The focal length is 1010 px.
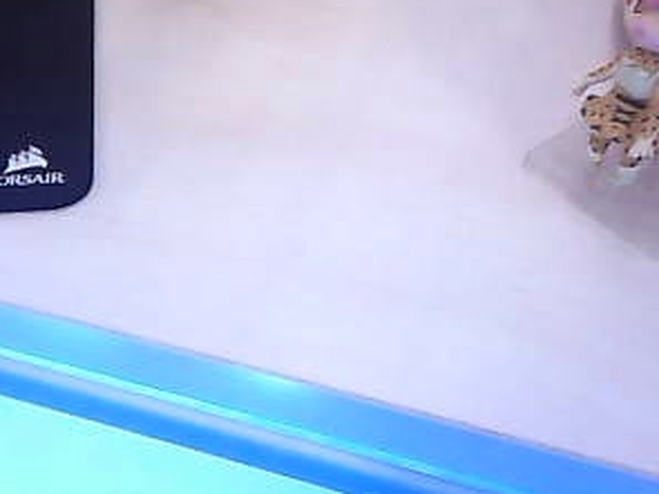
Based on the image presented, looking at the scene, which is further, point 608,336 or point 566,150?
point 566,150

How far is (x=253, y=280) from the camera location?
34.2 centimetres

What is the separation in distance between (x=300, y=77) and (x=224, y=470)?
16.2cm

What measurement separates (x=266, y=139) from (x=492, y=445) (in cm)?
14.7

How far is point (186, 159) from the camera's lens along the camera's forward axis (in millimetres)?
381

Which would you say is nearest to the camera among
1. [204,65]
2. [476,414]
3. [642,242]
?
[476,414]

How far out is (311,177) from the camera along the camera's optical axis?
0.379 m

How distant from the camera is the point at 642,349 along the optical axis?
334mm

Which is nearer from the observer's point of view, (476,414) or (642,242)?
(476,414)

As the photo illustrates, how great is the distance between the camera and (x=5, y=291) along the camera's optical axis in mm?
332

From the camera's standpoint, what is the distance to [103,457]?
15.08 inches

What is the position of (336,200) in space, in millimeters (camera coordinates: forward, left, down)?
(372, -2, -17)

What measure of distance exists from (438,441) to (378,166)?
4.49 inches

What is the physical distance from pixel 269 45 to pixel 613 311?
184mm

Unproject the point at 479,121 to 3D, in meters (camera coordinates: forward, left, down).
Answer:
(0.407, -0.059, -0.050)

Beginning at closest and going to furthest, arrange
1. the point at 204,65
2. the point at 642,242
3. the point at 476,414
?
the point at 476,414 < the point at 642,242 < the point at 204,65

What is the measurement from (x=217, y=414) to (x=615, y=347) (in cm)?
13.0

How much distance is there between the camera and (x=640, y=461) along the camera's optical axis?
1.003 feet

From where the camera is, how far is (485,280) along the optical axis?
1.147 ft

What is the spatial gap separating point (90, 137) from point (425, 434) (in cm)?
16.9

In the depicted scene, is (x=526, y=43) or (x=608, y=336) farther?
(x=526, y=43)

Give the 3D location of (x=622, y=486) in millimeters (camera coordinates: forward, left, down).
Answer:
(308, -84, 69)

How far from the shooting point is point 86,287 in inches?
13.22
